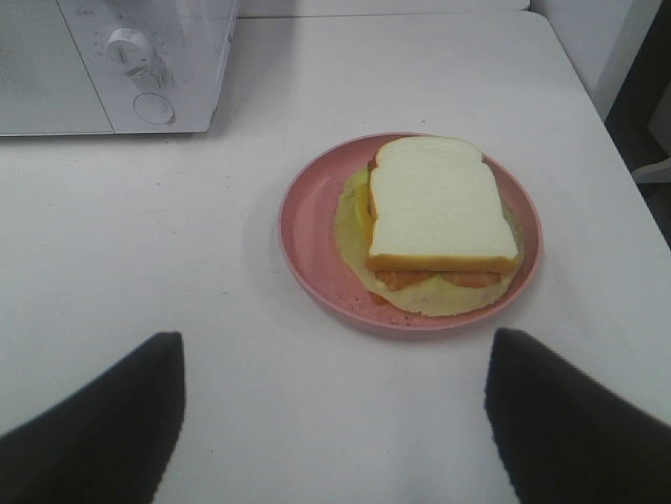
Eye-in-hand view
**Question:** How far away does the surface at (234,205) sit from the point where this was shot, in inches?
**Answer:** Roughly 18.8 inches.

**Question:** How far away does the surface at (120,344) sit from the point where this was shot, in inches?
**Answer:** Roughly 15.5 inches.

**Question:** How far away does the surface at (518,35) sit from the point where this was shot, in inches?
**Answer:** Roughly 25.6 inches.

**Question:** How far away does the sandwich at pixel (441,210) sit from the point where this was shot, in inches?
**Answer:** Roughly 16.0 inches.

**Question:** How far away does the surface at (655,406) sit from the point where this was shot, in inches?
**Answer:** Roughly 14.1 inches.

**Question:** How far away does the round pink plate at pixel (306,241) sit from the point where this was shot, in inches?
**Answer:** Roughly 17.5 inches.

